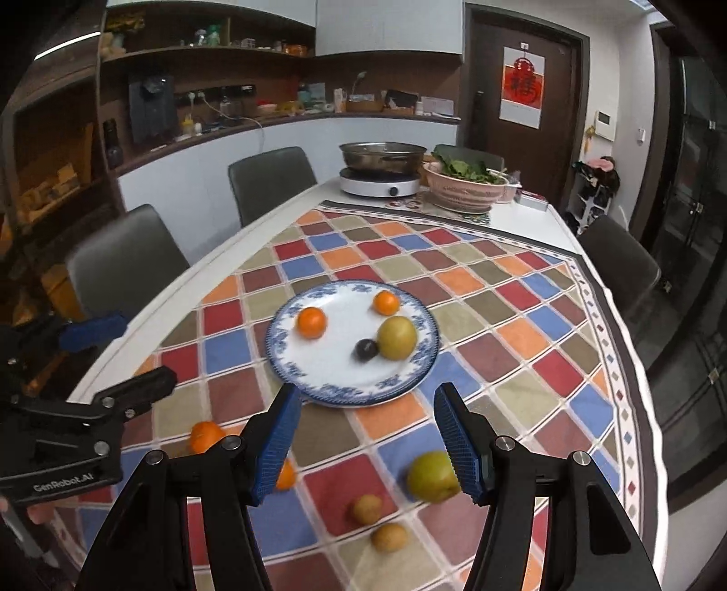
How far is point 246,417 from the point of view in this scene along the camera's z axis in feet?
0.87

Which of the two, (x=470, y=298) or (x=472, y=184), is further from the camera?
(x=472, y=184)

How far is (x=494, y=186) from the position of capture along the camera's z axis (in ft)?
1.96

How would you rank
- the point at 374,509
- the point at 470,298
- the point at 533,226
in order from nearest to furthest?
the point at 374,509 < the point at 470,298 < the point at 533,226

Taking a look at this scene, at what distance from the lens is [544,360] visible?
0.33 metres

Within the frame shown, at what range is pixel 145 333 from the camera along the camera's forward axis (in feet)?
1.15

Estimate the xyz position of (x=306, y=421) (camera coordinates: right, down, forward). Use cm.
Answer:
(-6.3, 11.0, 26.8)

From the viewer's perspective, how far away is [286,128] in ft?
4.13

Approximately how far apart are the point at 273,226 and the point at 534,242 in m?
0.65

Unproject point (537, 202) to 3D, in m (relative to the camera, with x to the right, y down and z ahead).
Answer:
(0.603, -0.393, 0.811)

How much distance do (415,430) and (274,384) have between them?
0.534ft

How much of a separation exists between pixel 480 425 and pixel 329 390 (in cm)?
21.7

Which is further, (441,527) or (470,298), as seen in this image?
(470,298)

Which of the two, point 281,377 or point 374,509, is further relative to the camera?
point 281,377

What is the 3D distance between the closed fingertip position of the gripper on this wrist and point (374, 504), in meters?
0.13

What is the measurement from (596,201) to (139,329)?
2356 mm

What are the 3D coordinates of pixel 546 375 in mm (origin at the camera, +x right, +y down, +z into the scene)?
(234, 81, 306)

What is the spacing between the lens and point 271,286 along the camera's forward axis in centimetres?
44.1

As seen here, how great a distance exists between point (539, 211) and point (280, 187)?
919 millimetres

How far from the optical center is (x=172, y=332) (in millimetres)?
356

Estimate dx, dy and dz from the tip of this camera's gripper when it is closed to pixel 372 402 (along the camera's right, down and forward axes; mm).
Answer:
(3, 52, 140)

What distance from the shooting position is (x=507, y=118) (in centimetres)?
158.0

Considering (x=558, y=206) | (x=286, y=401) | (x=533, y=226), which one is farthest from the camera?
(x=558, y=206)

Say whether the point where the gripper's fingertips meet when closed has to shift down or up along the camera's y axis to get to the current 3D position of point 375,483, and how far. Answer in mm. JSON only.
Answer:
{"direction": "down", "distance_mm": 117}

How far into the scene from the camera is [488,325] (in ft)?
1.23

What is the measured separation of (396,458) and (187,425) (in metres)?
0.23

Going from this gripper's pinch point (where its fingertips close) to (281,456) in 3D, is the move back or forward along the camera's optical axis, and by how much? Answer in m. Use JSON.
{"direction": "back", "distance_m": 0.042}
